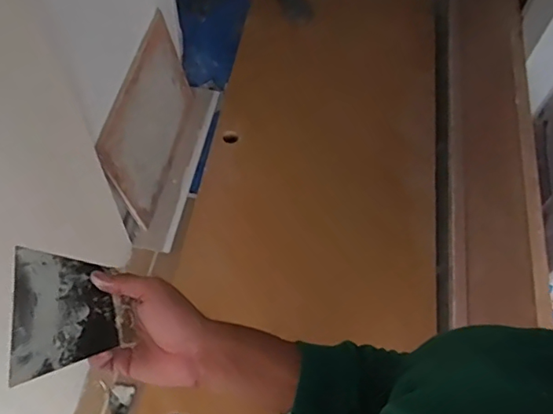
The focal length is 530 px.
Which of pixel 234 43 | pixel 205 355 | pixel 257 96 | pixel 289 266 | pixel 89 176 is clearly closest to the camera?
pixel 205 355

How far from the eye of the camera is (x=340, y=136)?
1.87m

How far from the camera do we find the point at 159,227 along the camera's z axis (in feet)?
5.89

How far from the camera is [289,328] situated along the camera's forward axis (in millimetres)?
1525

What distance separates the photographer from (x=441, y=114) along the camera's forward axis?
190.9cm

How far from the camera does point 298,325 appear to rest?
1.53 meters

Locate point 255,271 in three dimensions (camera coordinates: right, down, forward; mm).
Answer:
(-60, 186, 1526)

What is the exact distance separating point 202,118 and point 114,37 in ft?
1.89

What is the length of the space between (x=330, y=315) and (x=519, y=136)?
27.94 inches

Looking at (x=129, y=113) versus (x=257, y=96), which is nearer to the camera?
(x=129, y=113)

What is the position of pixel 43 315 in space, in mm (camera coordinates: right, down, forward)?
(-201, 94, 455)

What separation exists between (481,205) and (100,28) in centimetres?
117.7

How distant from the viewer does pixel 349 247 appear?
1545 millimetres

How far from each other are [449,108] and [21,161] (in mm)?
1413

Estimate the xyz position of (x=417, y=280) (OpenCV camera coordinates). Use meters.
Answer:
(0.410, 0.214, 1.562)

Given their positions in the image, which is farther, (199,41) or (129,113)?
(199,41)

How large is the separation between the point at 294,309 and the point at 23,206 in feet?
2.65

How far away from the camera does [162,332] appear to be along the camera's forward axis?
469 mm

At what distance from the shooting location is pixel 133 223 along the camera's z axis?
1725 millimetres

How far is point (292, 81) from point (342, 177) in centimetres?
59.2

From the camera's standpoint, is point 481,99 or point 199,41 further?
point 199,41

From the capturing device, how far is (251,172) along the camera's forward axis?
5.668 ft

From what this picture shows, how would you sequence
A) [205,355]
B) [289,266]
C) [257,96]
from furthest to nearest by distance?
[257,96] > [289,266] > [205,355]
